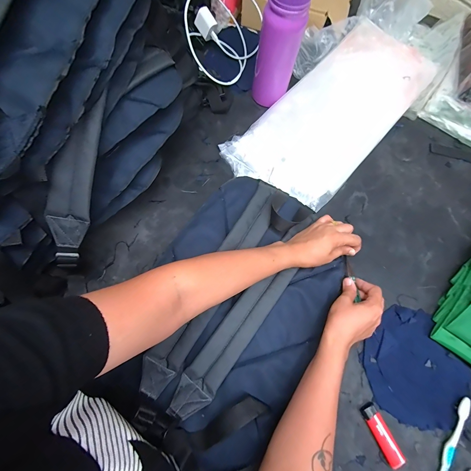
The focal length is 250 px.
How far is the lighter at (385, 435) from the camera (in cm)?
36.6
